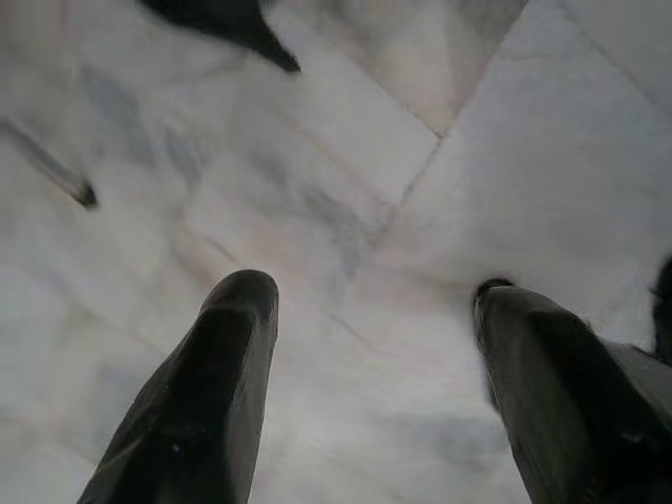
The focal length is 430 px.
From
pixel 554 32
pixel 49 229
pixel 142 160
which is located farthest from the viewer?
pixel 49 229

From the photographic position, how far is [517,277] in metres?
0.600

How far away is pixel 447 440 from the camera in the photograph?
634 mm

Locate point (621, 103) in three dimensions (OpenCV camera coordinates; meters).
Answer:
(0.371, -0.195, 0.566)

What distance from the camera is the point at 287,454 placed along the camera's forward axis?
674 mm

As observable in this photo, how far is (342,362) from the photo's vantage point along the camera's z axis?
645mm

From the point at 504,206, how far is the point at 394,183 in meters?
0.156

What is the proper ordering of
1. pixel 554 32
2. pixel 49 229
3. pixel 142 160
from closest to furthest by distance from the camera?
pixel 554 32, pixel 142 160, pixel 49 229

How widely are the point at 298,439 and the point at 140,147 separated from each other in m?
0.540

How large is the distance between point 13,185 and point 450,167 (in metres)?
0.814

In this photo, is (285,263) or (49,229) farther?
(49,229)

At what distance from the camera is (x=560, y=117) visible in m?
0.576

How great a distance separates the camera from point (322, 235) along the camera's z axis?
63.2 centimetres

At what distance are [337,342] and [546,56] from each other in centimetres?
49.5

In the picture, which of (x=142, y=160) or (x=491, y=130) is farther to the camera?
(x=142, y=160)

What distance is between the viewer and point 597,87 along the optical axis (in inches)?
22.33

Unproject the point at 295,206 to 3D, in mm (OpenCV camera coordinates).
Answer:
(-69, -65, 635)

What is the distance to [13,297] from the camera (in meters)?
0.829

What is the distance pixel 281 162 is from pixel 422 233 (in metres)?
0.231

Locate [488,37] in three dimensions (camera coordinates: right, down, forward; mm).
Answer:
(200, -290, 578)

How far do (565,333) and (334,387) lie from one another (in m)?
0.616

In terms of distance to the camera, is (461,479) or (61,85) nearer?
(461,479)

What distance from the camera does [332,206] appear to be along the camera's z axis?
626 mm
